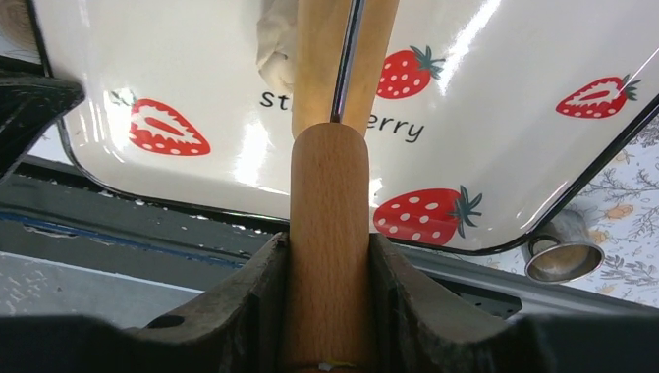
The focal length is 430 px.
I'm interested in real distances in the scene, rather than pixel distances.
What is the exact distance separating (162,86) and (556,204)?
0.289 meters

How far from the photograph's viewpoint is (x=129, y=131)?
28.8 centimetres

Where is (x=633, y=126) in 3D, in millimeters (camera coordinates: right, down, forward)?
(192, -38, 265)

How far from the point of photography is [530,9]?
0.736ft

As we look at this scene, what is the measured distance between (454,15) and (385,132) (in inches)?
3.39

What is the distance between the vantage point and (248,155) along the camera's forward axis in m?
0.304

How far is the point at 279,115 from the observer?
0.279 m

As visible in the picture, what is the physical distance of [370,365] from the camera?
0.360 ft

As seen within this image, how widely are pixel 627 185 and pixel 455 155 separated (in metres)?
0.144

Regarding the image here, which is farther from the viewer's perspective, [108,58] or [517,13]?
[108,58]

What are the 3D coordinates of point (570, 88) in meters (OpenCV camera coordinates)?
(0.148, -0.060, 0.258)

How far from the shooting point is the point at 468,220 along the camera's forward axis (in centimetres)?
35.0

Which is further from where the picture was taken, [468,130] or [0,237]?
[0,237]

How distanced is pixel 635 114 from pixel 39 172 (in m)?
0.418

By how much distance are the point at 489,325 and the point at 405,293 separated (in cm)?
2.3

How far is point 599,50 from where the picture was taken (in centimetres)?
23.9

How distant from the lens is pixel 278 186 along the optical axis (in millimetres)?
326

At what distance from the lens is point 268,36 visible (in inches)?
9.11

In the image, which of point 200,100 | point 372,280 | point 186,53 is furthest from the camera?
point 200,100

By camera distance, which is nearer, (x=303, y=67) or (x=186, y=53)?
(x=303, y=67)

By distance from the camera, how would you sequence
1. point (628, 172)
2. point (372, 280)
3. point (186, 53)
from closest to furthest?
point (372, 280)
point (186, 53)
point (628, 172)

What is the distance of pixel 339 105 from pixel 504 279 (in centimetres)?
32.9

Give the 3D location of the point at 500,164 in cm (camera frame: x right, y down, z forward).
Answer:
(12.3, -1.6, 30.5)
